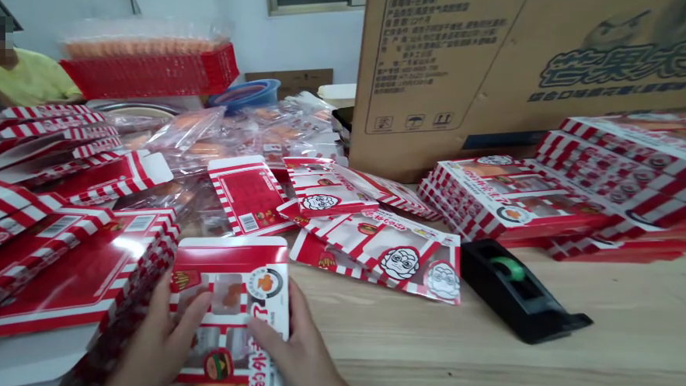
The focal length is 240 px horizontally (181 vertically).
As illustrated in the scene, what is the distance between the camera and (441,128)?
52.0cm

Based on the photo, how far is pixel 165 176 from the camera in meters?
0.392

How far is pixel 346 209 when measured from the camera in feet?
1.404

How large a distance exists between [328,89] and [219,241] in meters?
1.055

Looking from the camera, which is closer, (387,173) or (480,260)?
(480,260)

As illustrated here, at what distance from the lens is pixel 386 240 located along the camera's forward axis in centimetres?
41.9

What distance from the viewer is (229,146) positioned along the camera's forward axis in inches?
20.78

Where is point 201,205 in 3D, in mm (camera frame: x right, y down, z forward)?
(-311, 40, 491)

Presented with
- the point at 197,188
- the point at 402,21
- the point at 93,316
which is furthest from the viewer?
the point at 197,188

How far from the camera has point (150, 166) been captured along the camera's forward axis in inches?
16.01

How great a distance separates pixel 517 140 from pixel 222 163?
61.1 centimetres

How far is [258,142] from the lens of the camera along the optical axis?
63.4cm

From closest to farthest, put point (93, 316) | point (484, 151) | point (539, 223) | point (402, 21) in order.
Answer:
1. point (93, 316)
2. point (402, 21)
3. point (539, 223)
4. point (484, 151)

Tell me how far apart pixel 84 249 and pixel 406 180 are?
619 millimetres

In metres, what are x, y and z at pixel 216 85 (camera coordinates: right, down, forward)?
(-0.383, -0.437, 0.649)

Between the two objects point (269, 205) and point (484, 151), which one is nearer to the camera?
point (269, 205)

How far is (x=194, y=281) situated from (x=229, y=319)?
0.062 m

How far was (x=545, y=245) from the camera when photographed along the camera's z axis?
0.523 meters

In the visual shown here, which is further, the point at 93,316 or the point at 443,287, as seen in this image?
the point at 443,287

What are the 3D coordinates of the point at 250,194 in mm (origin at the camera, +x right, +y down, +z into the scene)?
(-183, 4, 457)

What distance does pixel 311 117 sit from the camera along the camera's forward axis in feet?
2.640

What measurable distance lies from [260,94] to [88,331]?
2.981ft

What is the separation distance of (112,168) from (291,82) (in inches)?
68.28
